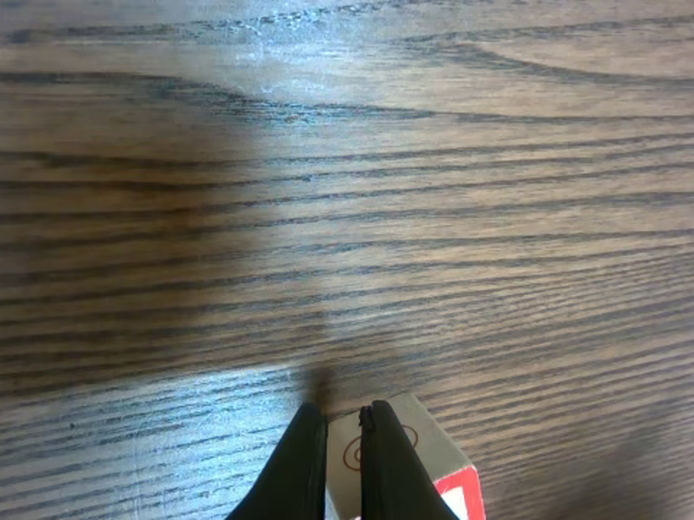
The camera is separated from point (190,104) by 9.0 centimetres.
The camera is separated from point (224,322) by 10.3 centimetres.
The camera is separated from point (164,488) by 10.9 centimetres.
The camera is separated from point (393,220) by 11.0 centimetres.
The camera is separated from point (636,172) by 12.8 centimetres.
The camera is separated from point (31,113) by 8.3 centimetres.
